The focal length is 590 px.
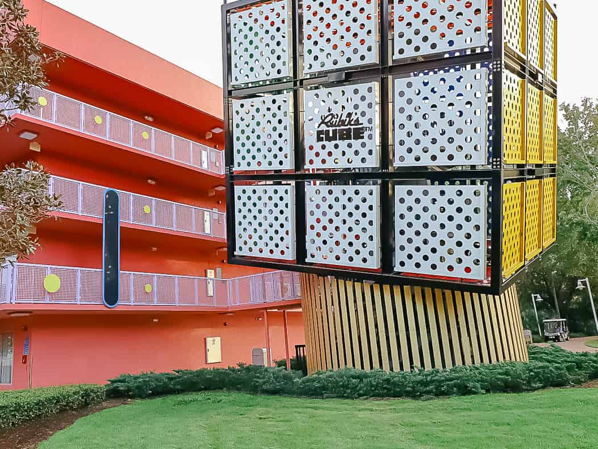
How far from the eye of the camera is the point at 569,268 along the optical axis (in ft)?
105

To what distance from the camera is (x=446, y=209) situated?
9.98m

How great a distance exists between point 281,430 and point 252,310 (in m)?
15.3

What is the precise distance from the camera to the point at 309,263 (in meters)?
11.4

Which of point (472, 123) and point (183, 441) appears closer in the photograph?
point (183, 441)

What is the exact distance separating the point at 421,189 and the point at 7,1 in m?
6.98

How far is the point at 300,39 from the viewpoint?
11288 millimetres

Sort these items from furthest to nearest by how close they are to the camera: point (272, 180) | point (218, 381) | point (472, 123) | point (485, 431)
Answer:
point (218, 381)
point (272, 180)
point (472, 123)
point (485, 431)

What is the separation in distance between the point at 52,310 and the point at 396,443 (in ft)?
38.0

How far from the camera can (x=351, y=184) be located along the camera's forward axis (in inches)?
423

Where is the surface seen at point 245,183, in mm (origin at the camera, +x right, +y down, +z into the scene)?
(-1115, -840, 11962)

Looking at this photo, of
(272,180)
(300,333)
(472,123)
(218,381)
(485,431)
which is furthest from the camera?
(300,333)

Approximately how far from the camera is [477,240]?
9818mm

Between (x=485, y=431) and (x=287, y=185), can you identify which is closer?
(x=485, y=431)

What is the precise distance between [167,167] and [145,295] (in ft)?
16.3

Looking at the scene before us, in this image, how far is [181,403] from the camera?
11494 mm

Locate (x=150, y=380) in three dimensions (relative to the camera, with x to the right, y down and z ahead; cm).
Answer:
(-347, 363, 1348)

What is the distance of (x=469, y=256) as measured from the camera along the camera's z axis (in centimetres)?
993

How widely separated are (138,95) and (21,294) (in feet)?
28.4

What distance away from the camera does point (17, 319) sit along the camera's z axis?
1679cm

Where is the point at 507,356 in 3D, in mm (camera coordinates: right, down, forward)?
(4162, 2651, 12275)

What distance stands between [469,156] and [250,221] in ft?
14.7

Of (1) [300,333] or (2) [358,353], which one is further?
(1) [300,333]
